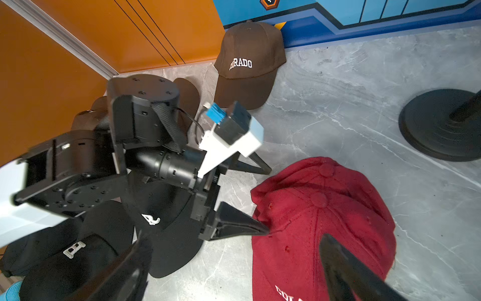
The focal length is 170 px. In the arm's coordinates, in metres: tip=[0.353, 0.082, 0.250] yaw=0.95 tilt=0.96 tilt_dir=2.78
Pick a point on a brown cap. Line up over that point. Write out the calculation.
Brown cap: pixel (251, 57)
Spot straight below the gripper: (283, 237)
Gap right in the picture ~ -0.023 m
Gap up in the picture ~ 0.351 m
Picture right, in the arm's axes = (cos(yaw), sin(yaw)) = (cos(0.95), sin(0.95)) = (0.582, 0.813)
Picture up, in the arm's axes = (-sin(yaw), cos(yaw)) = (-0.813, 0.582)
Move = gap right * picture right + gap up * picture up = -0.023 * (0.582, 0.813) + 0.351 * (-0.813, 0.582) = (-0.299, 0.186) m
Target = tip + move = (0.353, 0.082) + (-0.299, 0.186) = (0.054, 0.268) m
Length of the move = sqrt((-0.299)**2 + 0.186**2) = 0.352 m
Lined up to begin with (within 0.02 m)? 0.352 >= 0.02, so no
